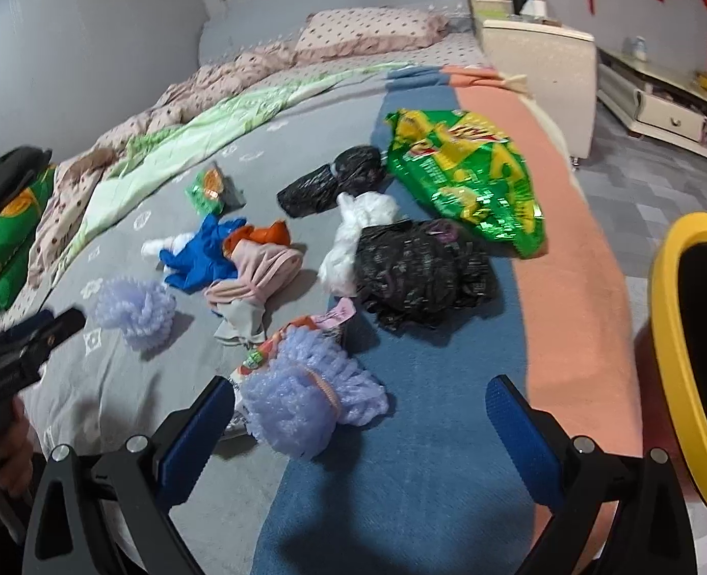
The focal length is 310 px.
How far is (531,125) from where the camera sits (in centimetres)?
33.3

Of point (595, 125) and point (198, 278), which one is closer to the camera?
point (198, 278)

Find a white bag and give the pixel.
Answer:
[355,233]

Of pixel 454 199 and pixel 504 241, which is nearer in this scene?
pixel 504 241

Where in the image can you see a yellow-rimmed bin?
(676, 345)

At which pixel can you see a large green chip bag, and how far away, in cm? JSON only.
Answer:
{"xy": [467, 172], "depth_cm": 23.1}

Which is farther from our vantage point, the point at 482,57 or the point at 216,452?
the point at 482,57

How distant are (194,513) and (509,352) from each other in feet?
0.704

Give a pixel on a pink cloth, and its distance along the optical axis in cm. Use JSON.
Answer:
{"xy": [258, 269], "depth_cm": 22.5}

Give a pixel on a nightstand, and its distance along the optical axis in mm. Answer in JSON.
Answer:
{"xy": [538, 59], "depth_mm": 766}

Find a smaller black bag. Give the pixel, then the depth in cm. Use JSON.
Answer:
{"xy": [329, 182], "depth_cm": 29.9}

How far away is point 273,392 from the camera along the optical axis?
0.144m

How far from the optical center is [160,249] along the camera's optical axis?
0.320 m

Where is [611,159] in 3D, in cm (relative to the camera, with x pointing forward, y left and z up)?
(102.3, -123.1, 61.5)

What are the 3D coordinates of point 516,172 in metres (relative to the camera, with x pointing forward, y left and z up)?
(0.200, -0.121, 0.086)

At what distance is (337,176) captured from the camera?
0.965ft

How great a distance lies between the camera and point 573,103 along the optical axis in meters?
0.831

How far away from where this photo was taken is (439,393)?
158 mm

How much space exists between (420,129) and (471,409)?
0.749 ft

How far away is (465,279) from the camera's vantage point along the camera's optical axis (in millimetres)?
166

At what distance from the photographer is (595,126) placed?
48.51 inches

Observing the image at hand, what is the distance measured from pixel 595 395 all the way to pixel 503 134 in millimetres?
204

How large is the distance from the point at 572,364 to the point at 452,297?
0.291 feet
